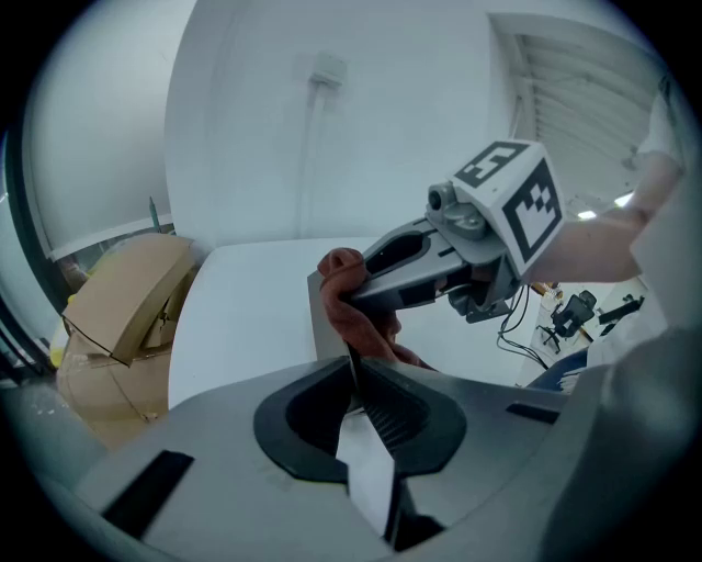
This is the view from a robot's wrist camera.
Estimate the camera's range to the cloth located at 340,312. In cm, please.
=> Close to 12.4 centimeters.
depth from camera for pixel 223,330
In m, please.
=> Roughly 0.214 meters from the viewpoint.
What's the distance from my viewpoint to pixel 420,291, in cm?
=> 11.7 centimeters.
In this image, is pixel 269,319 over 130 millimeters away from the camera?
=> yes
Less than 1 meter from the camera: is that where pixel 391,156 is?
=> yes
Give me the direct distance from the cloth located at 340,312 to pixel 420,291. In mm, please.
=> Straight line: 62 millimeters.
